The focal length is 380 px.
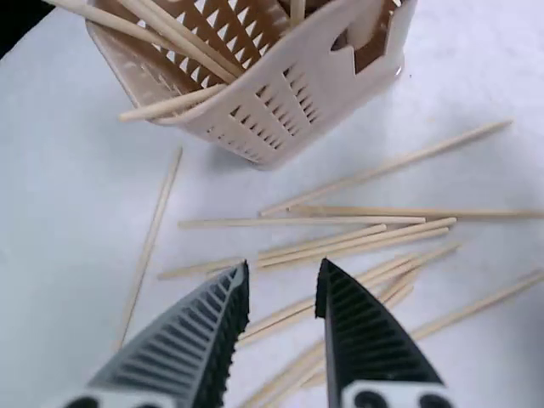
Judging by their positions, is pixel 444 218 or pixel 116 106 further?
pixel 116 106

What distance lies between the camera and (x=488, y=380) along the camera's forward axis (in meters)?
0.27

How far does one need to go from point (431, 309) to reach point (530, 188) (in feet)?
0.36

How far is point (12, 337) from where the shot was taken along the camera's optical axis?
0.39 m

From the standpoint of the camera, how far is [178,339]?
93 millimetres

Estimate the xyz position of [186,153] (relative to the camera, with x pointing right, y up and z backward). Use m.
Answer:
(-0.076, 0.046, -0.338)

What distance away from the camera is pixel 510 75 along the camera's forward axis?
0.888 ft

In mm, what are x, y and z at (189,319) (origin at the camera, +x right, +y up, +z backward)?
(-22, -30, -101)

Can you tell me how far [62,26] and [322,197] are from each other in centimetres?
30.6

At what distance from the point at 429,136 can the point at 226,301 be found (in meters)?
0.23

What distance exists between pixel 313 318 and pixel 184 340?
226 mm

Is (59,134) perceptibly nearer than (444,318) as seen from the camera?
No

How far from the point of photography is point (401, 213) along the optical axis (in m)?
0.29

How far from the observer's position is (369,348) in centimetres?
9.0

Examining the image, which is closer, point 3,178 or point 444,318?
point 444,318

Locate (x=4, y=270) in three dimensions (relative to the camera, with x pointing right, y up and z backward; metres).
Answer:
(-0.274, -0.067, -0.392)

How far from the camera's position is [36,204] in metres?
0.38

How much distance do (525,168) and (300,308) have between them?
19.3 centimetres

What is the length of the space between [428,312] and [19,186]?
1.304 ft

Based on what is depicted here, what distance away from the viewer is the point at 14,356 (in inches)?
15.23

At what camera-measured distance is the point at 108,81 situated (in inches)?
14.33
